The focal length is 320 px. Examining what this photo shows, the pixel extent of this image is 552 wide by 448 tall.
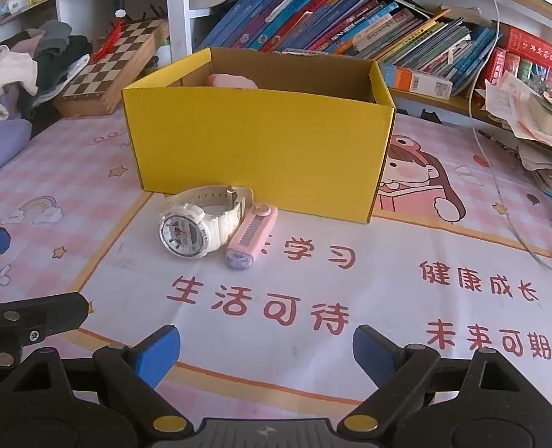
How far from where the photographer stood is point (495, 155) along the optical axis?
468 millimetres

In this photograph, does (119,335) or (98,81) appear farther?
(98,81)

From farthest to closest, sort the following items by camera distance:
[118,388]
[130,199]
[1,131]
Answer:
[1,131] → [130,199] → [118,388]

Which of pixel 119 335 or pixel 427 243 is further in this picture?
pixel 427 243

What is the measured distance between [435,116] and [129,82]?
608mm

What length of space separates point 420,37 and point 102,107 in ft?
2.06

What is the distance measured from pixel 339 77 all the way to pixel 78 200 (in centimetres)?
36.3

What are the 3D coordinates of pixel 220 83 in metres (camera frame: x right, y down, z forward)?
(-0.071, -0.188, 0.398)

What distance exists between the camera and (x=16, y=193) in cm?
33.8

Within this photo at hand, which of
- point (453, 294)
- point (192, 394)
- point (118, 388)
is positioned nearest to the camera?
point (118, 388)

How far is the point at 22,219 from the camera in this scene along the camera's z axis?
0.973 feet

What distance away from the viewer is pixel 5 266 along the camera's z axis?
24.2 cm

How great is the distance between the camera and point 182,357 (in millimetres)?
193

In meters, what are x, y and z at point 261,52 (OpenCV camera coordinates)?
(-0.018, -0.239, 0.407)

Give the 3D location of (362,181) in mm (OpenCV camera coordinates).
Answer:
(74, -38, 272)

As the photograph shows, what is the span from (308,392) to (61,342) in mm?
181

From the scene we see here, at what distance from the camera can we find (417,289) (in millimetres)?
244

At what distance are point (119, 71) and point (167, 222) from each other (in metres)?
0.45

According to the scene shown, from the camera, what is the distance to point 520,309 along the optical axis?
0.742 ft

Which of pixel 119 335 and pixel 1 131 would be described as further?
pixel 1 131

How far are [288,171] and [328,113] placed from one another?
0.07m

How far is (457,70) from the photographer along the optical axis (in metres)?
0.55

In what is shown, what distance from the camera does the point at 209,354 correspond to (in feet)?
0.65
